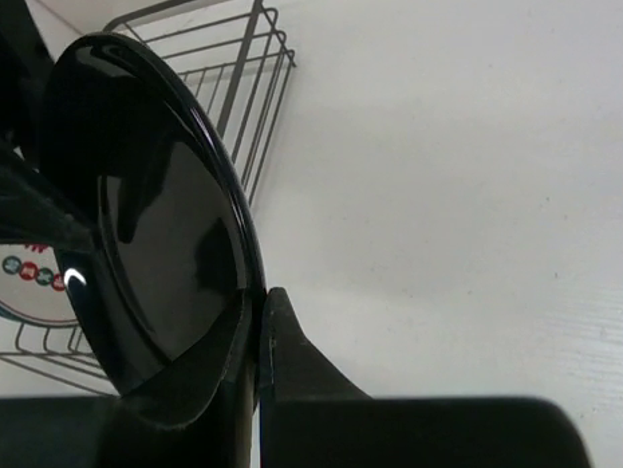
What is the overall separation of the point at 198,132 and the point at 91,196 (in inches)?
3.86

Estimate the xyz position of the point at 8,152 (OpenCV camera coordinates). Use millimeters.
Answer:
(-122, -33, 205)

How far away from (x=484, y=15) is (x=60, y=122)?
40.8cm

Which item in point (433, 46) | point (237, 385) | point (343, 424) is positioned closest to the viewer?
point (343, 424)

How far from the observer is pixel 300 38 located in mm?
603

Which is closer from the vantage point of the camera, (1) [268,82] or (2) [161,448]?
(2) [161,448]

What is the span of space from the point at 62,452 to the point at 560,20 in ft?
1.661

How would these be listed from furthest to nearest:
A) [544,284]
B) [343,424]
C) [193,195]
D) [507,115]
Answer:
[507,115]
[544,284]
[193,195]
[343,424]

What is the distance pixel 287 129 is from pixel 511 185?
24.1 cm

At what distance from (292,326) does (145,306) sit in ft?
0.410

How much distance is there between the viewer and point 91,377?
572 millimetres

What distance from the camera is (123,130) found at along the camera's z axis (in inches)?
7.66

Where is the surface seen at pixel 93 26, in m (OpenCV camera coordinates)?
(-0.366, -0.348, 0.861)

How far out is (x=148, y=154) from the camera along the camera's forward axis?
19.1 cm

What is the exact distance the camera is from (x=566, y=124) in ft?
1.347

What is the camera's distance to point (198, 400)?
2.90 inches

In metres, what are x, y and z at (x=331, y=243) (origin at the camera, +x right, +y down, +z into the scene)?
(0.017, 0.008, 0.477)

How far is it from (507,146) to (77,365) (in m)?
0.504

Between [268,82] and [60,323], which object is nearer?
[60,323]

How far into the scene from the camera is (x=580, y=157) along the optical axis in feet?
1.299

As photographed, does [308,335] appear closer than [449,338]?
No

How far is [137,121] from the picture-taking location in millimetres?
187

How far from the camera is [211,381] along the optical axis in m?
0.083
